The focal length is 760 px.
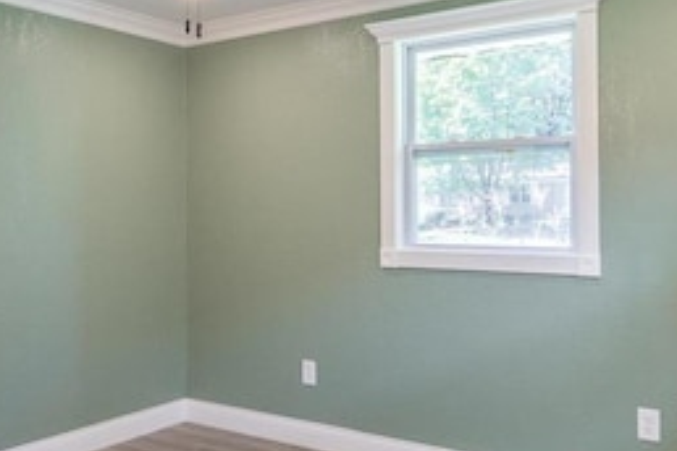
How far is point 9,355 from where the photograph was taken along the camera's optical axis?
3680 mm

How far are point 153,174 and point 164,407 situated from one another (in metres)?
1.41

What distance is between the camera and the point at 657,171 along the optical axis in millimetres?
3341

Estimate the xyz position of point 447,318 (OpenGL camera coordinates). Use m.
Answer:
(0.51, -0.45, -3.85)

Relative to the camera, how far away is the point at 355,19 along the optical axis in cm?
407

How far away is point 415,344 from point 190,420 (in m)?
1.61

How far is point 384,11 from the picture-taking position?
3.98 metres

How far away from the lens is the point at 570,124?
3.56m

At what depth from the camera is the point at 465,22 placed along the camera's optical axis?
374cm

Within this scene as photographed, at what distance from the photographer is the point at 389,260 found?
13.1ft

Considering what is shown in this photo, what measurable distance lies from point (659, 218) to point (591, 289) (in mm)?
410

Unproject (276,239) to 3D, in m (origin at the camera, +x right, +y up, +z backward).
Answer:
(-0.37, -0.08, -4.38)

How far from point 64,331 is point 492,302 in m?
2.20

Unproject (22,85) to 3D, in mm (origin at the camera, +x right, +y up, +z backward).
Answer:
(-1618, 717, -3710)

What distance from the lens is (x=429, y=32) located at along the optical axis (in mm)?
3844

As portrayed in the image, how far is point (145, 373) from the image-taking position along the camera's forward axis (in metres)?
4.44

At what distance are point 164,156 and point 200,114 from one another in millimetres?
349

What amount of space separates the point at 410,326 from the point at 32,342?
1929 mm

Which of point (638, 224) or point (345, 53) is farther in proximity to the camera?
point (345, 53)

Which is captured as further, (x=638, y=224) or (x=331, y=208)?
(x=331, y=208)

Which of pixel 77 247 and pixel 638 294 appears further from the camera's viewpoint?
pixel 77 247
